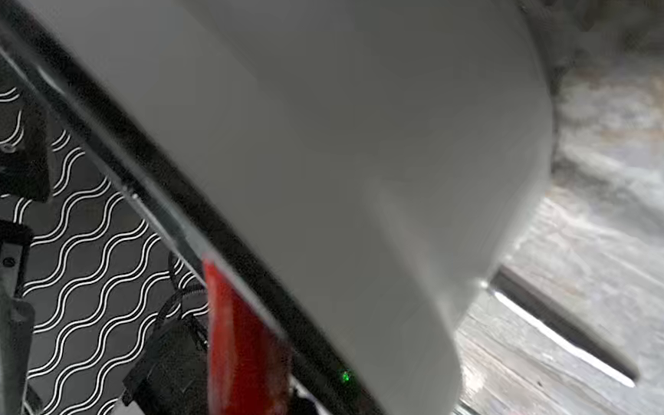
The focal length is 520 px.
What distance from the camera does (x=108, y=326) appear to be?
730mm

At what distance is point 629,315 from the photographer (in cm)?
12.2

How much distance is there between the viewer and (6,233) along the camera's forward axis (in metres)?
0.234

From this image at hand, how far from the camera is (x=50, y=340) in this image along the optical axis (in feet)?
2.253

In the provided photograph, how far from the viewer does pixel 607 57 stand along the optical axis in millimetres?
75

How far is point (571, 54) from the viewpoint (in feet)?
0.256

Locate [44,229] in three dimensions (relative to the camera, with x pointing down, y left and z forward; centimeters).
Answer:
(2.8, 38.8, 65.2)

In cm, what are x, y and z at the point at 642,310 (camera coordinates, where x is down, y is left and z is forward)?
(1.8, -6.1, 11.7)

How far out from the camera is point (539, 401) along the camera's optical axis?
207mm

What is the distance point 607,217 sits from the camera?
0.333 feet

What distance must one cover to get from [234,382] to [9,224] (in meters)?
0.216

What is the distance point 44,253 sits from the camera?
2.156 feet

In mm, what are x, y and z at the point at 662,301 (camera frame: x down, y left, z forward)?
(15, -61, 110)
